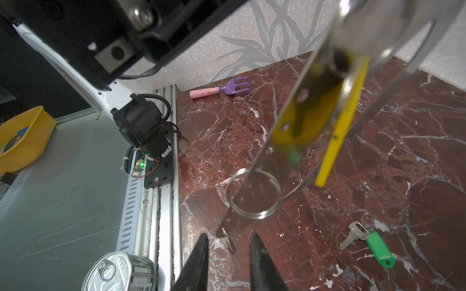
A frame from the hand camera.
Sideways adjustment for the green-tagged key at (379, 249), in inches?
9.2 inches to the right, approximately.
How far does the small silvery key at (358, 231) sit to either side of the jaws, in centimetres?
Best guess: 21.6 centimetres to the right.
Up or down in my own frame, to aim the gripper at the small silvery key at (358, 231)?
You'd move down.
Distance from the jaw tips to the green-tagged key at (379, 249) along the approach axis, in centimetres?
9.2 centimetres in the pointing direction.
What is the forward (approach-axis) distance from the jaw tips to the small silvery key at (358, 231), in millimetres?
About 115 millimetres along the axis.
